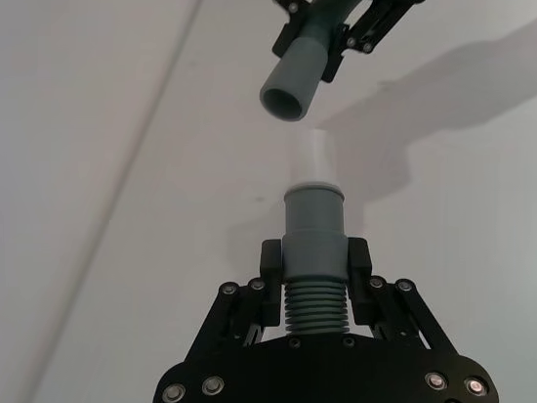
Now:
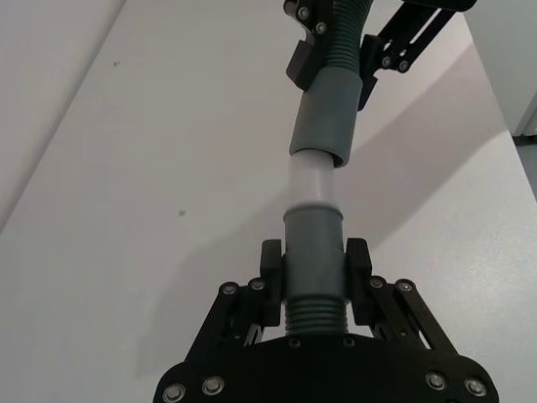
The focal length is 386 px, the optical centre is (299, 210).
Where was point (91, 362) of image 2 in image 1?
[170, 343]
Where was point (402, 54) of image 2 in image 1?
moved
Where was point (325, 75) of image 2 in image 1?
moved
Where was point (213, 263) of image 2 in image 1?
hidden
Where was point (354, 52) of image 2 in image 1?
moved
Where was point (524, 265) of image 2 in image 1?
out of view
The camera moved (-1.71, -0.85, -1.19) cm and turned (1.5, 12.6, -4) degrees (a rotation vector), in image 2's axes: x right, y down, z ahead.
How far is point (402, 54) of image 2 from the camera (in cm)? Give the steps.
In image 1: it moved, so can't triangulate
Depth by eye ≈ 19.3 cm
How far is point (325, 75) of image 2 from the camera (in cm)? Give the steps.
In image 1: it moved, so can't triangulate
Depth by eye ≈ 17.7 cm
